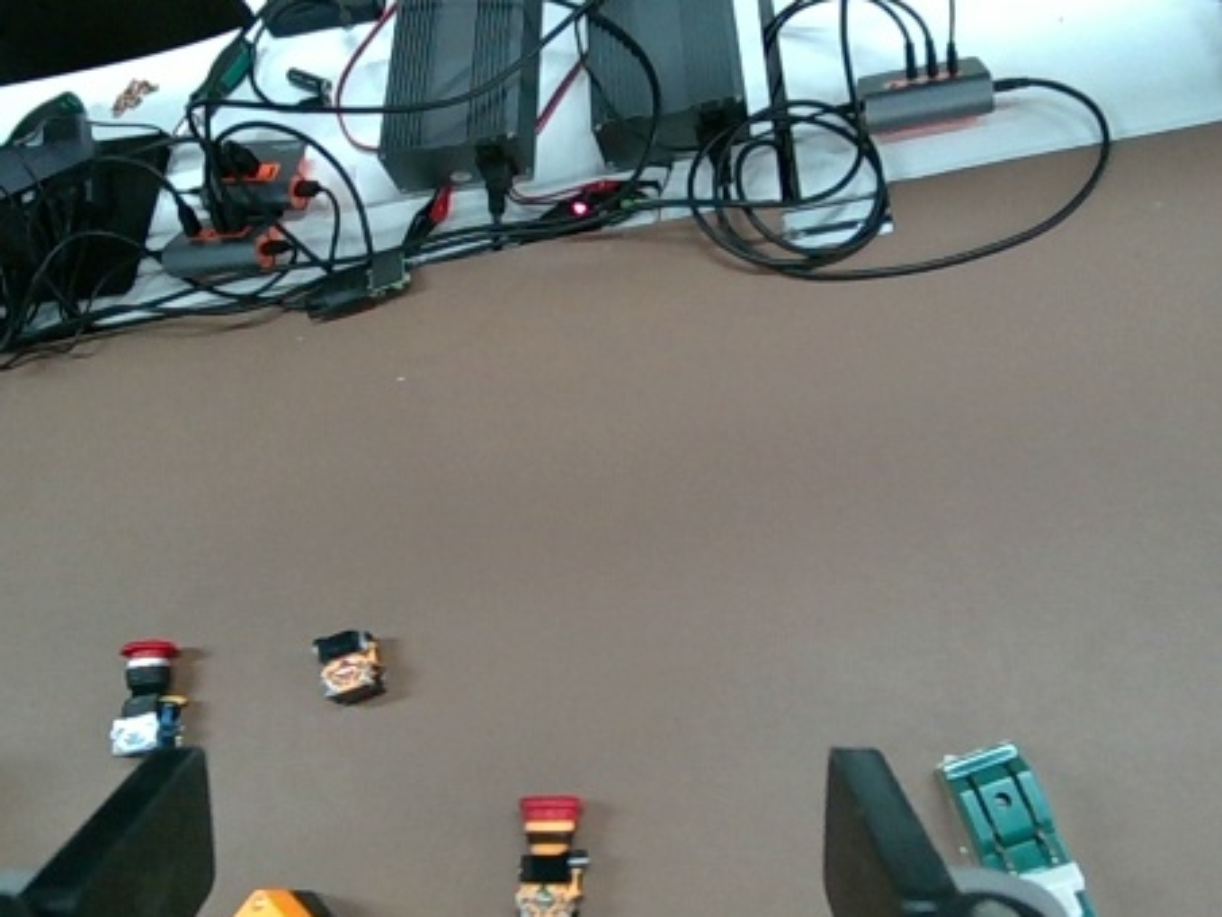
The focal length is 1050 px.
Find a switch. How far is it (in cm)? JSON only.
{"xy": [1018, 815], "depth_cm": 55.3}
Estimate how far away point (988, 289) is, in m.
0.732
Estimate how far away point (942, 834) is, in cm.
59.9
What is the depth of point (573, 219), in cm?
83.3
